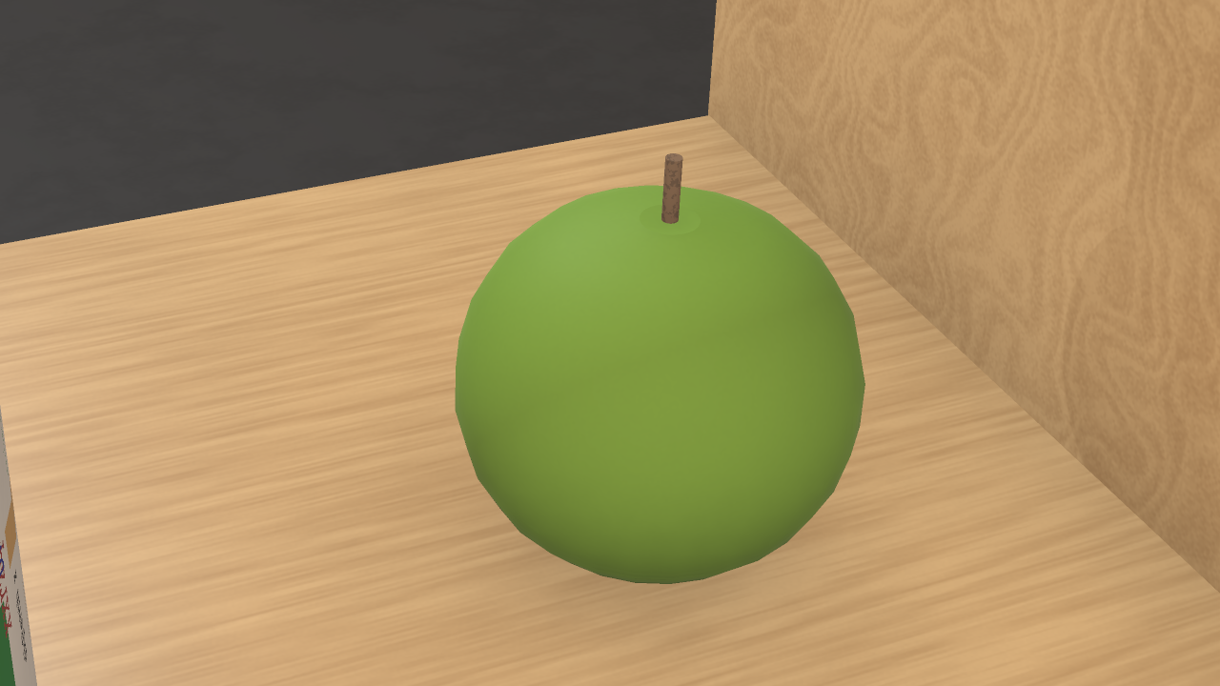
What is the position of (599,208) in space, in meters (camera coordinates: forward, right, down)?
(0.322, -0.002, -0.020)

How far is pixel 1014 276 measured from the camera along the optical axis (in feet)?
1.232

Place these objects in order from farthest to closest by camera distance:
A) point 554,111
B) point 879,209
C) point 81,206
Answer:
point 554,111, point 81,206, point 879,209

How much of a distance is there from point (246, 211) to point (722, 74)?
105 mm

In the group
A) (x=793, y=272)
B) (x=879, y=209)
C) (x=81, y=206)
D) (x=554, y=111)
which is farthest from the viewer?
(x=554, y=111)

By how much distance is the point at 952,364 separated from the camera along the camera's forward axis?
393 mm

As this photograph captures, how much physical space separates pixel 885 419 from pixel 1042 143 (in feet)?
0.179

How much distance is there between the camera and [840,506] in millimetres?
356

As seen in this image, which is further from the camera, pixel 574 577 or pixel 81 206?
pixel 81 206

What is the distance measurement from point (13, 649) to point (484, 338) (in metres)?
0.089

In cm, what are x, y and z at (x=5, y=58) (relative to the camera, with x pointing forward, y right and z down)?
(111.4, -30.8, -14.5)

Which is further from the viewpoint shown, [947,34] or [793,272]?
[947,34]

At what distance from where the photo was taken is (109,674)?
0.315m

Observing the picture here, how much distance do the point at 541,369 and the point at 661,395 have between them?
0.059 ft

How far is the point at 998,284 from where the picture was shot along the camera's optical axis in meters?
0.381

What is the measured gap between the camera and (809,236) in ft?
1.406

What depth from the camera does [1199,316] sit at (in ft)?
1.089

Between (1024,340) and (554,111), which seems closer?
(1024,340)

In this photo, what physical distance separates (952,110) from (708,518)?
0.109 metres

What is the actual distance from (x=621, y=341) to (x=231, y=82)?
2.730 ft

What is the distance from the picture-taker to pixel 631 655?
32.3 cm

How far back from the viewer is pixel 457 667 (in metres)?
0.319

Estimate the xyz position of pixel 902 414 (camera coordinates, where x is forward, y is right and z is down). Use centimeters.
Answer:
(37.9, 5.1, 1.2)
